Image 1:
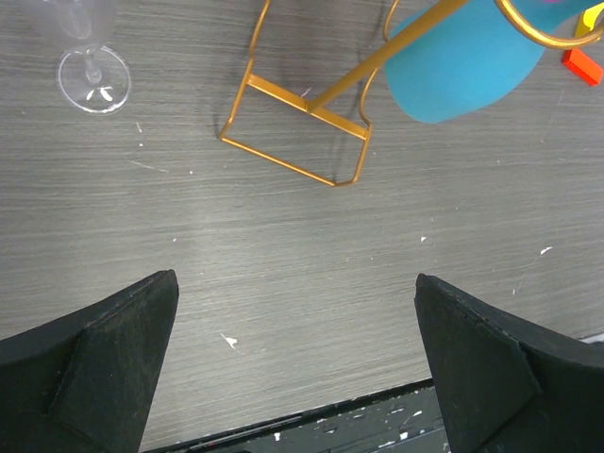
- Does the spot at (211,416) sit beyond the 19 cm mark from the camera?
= yes
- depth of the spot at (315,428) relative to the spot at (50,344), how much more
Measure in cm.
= 40.8
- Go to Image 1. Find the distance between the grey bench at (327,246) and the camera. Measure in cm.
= 49.0
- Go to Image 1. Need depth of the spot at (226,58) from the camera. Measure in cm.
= 44.2
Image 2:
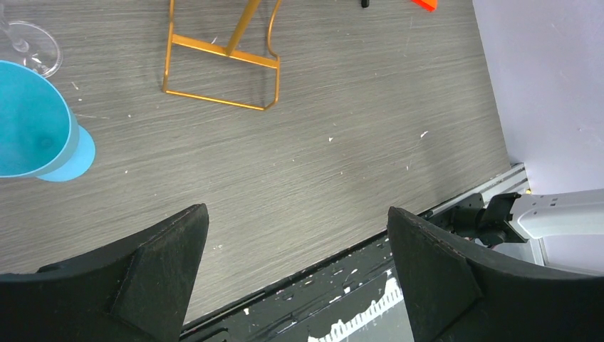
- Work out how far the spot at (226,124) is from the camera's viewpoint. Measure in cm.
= 45.6
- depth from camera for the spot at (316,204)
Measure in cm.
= 51.5
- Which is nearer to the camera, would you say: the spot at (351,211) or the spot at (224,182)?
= spot at (224,182)
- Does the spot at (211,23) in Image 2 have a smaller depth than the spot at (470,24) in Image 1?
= no
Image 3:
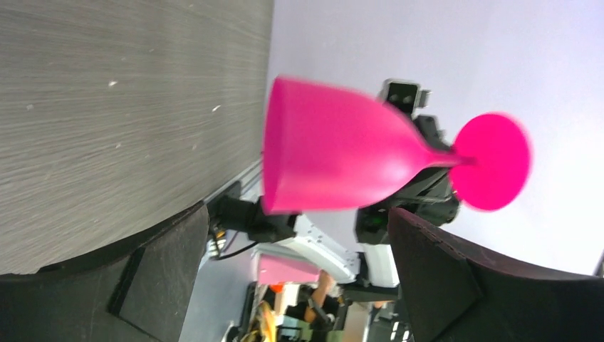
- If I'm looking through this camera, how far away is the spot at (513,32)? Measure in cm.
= 69.2
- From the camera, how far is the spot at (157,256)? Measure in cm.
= 9.6
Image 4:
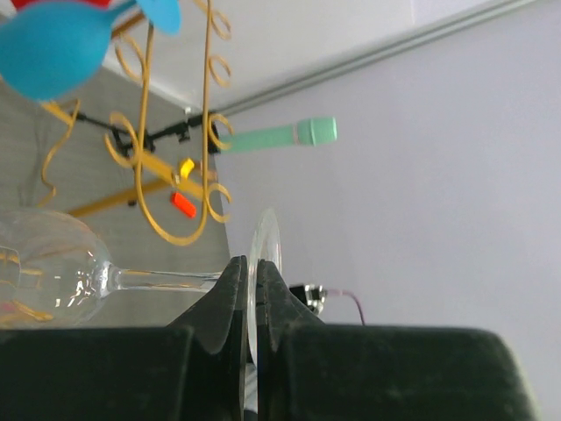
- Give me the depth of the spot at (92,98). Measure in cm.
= 67.8
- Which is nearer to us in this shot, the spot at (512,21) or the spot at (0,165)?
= spot at (0,165)
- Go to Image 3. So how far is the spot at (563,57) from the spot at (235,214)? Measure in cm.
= 80.6
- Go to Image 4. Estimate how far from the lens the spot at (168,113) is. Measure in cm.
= 90.9
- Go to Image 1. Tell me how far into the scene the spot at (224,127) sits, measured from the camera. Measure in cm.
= 41.2
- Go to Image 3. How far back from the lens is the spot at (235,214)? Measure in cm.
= 57.8
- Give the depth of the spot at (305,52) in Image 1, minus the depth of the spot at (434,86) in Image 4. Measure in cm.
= -44.1
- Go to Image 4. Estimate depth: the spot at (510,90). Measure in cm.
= 86.3
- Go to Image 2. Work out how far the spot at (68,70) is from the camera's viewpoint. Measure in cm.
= 37.1
